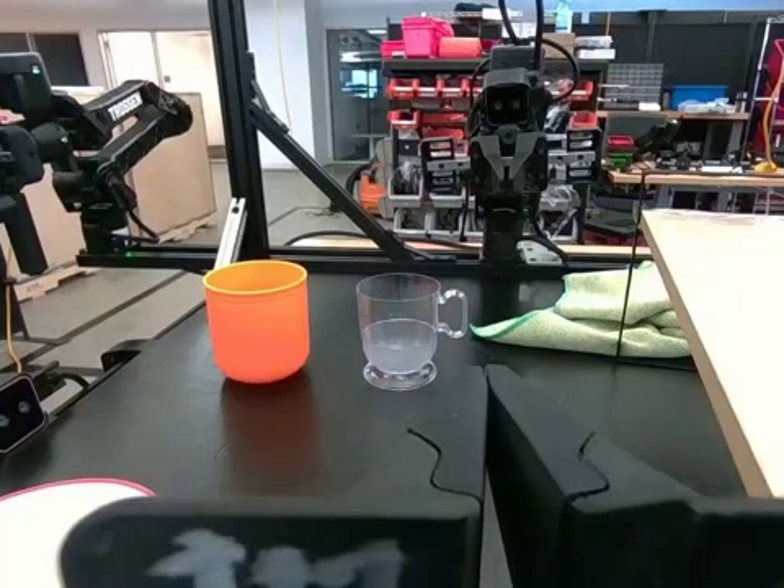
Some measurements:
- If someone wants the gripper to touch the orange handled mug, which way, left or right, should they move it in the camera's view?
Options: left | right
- left
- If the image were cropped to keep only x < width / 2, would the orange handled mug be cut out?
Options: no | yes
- no
